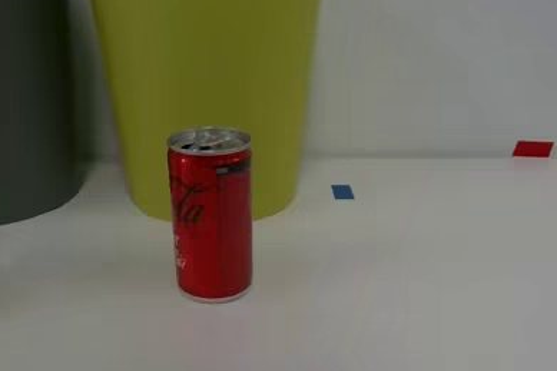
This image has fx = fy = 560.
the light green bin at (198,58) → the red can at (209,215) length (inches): 5
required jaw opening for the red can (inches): 2
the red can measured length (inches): 4
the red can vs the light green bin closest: red can
